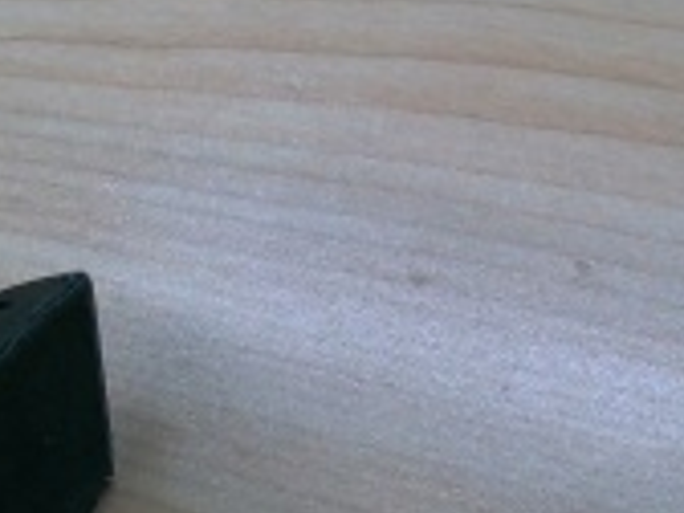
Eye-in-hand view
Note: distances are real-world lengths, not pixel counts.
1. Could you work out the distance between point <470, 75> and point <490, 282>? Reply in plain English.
~33mm
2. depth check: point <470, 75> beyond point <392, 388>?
Yes.
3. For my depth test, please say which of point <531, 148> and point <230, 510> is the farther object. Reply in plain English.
It would be point <531, 148>.
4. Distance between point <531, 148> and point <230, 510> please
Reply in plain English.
Estimated: 60mm.
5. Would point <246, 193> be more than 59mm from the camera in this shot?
Yes.
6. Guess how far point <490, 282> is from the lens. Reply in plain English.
Roughly 109mm from the viewpoint.
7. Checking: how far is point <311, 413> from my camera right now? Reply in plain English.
I'd say 102mm.
